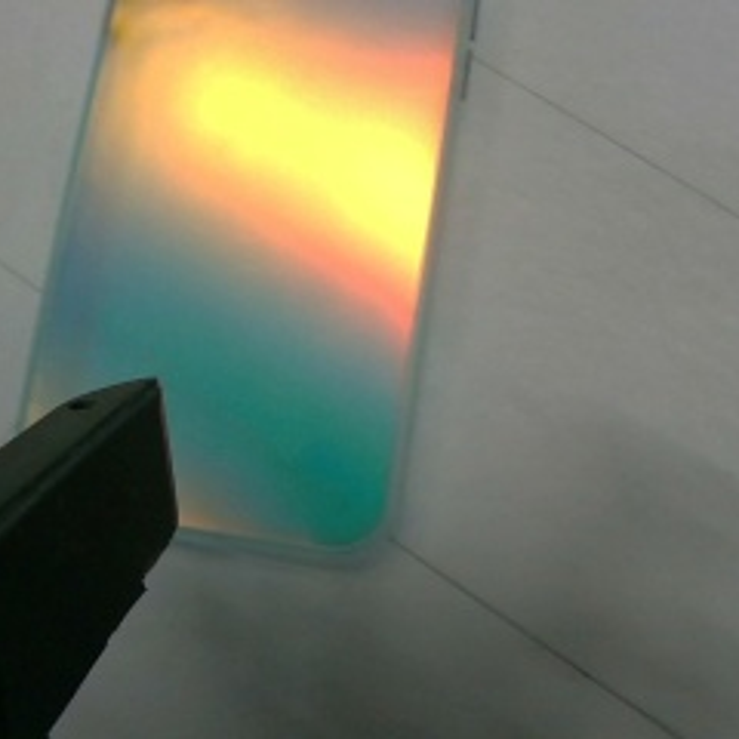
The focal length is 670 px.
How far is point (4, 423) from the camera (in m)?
0.138
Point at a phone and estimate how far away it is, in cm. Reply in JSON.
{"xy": [263, 278], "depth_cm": 13.9}
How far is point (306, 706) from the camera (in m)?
0.130
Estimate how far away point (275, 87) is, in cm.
14.3
